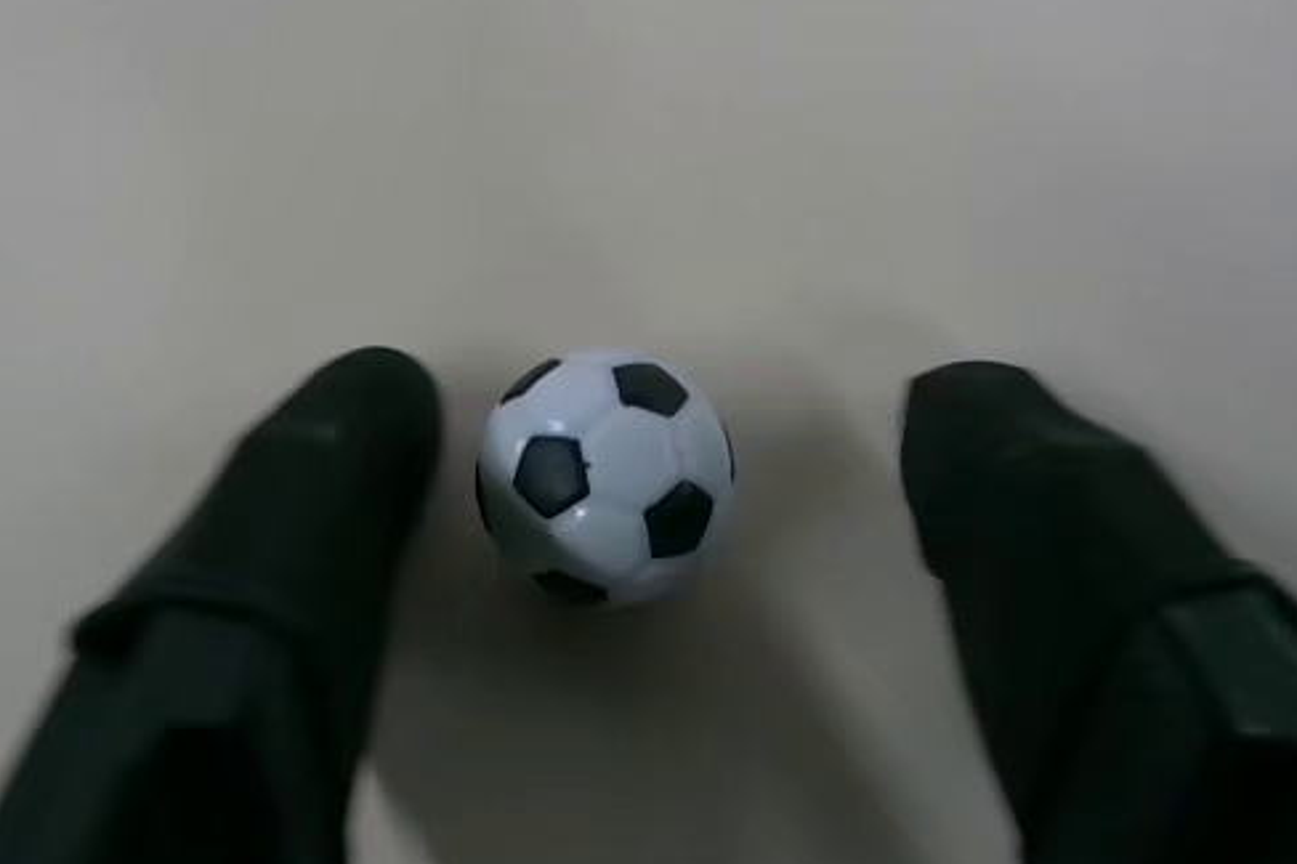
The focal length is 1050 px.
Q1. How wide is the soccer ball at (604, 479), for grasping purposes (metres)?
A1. 0.021

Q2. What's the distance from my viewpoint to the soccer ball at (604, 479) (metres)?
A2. 0.083

